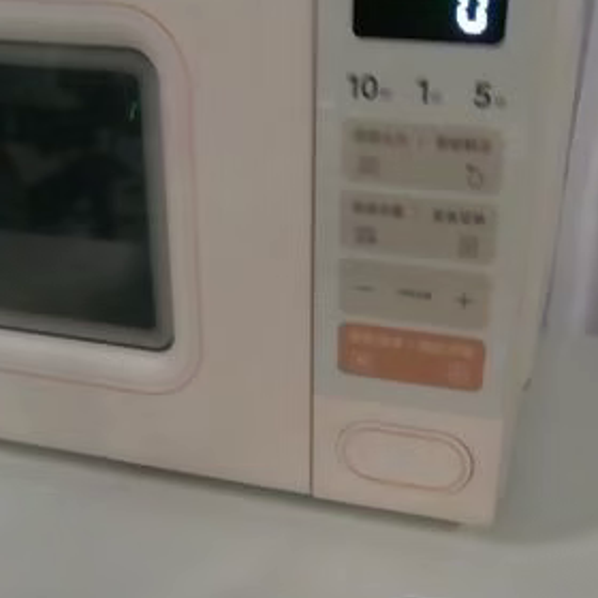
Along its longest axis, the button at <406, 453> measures 6 cm.
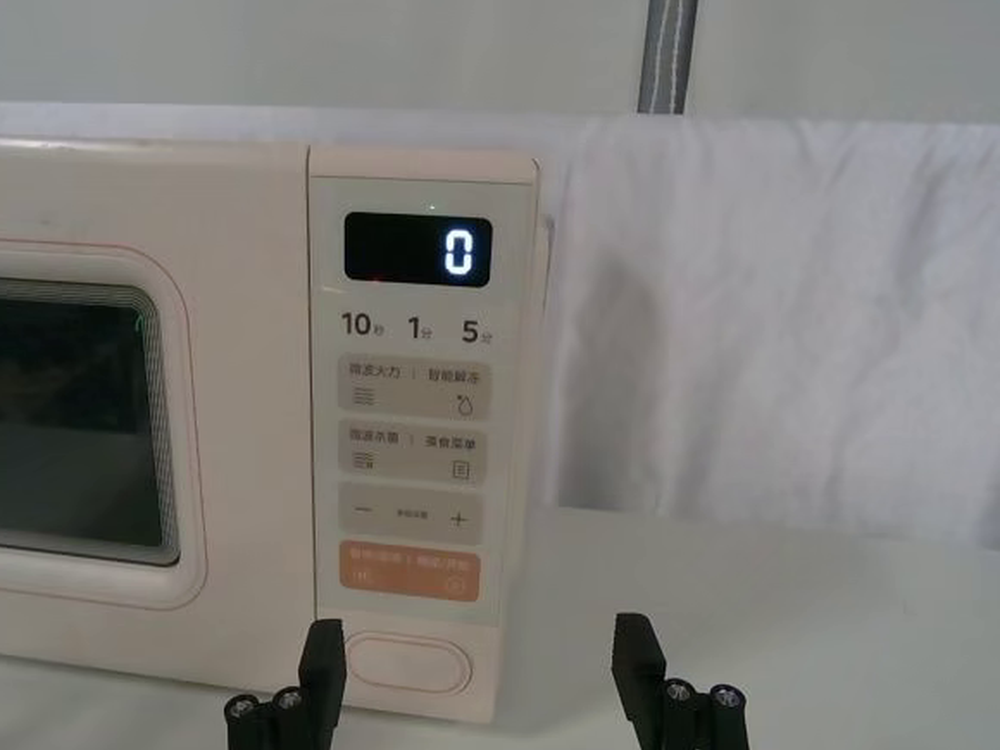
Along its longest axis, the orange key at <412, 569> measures 6 cm.
